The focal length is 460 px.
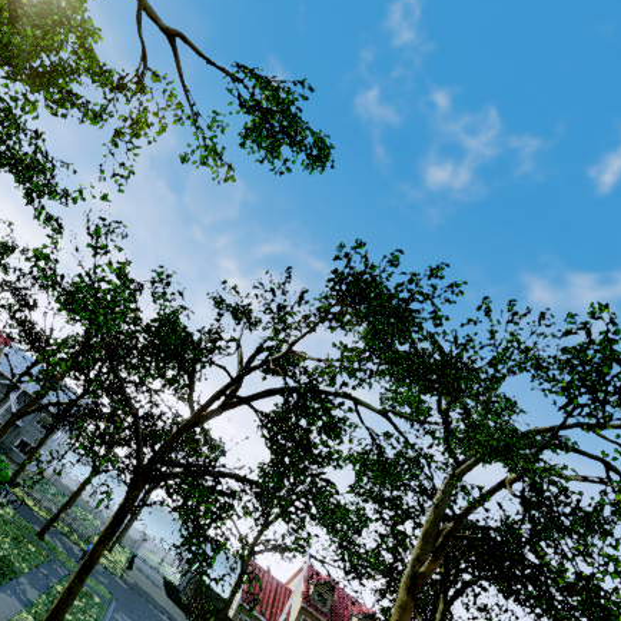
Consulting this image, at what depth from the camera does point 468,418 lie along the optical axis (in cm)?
1381

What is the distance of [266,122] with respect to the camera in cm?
1927

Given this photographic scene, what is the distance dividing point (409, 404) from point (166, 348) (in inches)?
690

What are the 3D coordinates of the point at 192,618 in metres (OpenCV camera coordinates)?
(-11.14, 27.51, 44.53)

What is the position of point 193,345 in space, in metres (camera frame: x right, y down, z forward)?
(-4.00, 1.07, 15.28)

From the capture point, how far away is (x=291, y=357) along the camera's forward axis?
1789 cm

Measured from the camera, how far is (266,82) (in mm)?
18765

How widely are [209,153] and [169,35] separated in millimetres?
5058

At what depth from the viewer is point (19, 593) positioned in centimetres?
1760

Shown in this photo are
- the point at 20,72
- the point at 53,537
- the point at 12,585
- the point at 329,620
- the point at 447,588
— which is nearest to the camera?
the point at 20,72

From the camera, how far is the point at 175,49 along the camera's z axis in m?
17.4

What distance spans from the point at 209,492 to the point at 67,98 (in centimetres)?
1184

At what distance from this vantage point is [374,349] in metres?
31.6

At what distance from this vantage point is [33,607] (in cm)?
1741

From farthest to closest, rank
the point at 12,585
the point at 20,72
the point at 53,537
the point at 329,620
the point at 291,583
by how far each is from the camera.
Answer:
1. the point at 291,583
2. the point at 329,620
3. the point at 53,537
4. the point at 12,585
5. the point at 20,72

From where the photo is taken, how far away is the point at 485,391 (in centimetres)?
2827

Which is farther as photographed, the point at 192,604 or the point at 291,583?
the point at 291,583

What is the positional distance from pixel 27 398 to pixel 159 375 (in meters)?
44.9

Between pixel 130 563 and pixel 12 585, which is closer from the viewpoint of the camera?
pixel 12 585

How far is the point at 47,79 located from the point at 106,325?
7.10 metres

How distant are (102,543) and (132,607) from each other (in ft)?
73.0

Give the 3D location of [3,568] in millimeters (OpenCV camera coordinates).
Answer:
(-12356, 10144, 18444)

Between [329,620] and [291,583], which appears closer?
[329,620]
